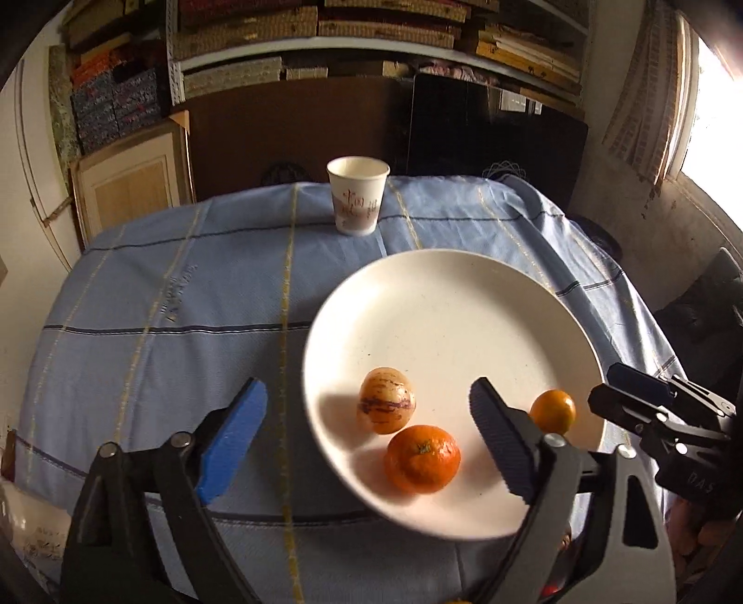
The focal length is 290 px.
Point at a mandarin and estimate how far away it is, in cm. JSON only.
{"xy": [424, 457], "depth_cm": 14.0}
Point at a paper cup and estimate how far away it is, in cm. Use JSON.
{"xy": [356, 195], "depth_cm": 30.3}
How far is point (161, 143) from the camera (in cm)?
74.1
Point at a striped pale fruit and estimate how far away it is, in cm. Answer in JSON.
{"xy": [385, 399], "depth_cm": 16.1}
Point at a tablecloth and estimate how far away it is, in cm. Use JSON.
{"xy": [162, 325], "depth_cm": 23.8}
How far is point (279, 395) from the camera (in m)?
0.206
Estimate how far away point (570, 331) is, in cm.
22.9
